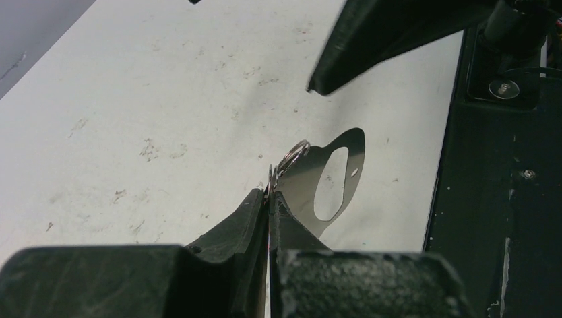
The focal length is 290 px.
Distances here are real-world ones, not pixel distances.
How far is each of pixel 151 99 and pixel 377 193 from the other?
34.8 cm

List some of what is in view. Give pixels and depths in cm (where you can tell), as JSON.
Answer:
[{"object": "white table", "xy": [162, 98], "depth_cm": 43.4}, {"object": "keyring", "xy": [300, 187]}]

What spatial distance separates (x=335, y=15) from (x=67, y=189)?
46.2 centimetres

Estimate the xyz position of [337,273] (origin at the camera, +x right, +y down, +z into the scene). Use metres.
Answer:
(0.006, 0.012, 0.031)

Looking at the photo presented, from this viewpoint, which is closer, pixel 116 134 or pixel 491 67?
pixel 491 67

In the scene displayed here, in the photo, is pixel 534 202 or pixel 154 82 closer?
pixel 534 202

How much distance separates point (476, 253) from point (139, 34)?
599mm

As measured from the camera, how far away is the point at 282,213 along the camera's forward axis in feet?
0.353

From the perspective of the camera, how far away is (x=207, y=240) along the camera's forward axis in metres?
0.082

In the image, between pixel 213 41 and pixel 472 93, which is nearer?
pixel 472 93

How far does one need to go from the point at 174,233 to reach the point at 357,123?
0.250 meters

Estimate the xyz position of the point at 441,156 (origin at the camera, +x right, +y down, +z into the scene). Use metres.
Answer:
(0.174, -0.003, 0.317)

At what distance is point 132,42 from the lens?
518mm

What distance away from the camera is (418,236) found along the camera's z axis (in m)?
0.282

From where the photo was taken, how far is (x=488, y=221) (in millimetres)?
277

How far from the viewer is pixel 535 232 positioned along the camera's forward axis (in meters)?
0.266

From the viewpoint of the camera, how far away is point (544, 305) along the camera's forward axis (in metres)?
0.239

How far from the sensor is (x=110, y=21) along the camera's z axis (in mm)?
562
